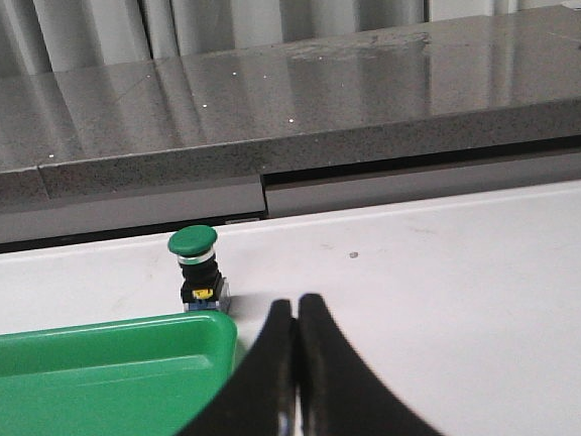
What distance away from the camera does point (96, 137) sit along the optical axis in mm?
586

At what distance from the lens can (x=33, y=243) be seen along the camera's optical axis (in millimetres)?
573

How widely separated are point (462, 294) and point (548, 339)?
0.071m

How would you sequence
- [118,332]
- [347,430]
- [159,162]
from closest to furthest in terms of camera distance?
[347,430]
[118,332]
[159,162]

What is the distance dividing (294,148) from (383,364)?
0.244 m

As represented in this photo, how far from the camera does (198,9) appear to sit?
102.5 cm

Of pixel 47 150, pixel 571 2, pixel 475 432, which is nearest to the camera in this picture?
pixel 475 432

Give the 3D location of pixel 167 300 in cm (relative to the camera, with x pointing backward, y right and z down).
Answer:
(-45.3, -11.0, 7.4)

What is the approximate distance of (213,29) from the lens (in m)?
1.062

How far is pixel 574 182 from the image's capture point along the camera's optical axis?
0.549m

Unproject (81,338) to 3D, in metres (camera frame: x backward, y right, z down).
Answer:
(-0.384, -0.159, 0.091)

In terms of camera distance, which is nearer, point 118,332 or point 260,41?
point 118,332

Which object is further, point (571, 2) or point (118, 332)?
point (571, 2)

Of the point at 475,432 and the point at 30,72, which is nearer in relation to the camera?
the point at 475,432

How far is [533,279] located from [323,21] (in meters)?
0.823

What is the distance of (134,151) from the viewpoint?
1.718 ft

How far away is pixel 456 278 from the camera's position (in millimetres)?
429

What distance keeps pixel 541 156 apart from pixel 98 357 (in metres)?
0.477

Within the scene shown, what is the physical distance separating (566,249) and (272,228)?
281 millimetres

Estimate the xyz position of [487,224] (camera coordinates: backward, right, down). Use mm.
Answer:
(-496, 196, 6)

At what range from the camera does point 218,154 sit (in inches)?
20.23

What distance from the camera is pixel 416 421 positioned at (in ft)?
0.224

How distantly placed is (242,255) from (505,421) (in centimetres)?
27.7
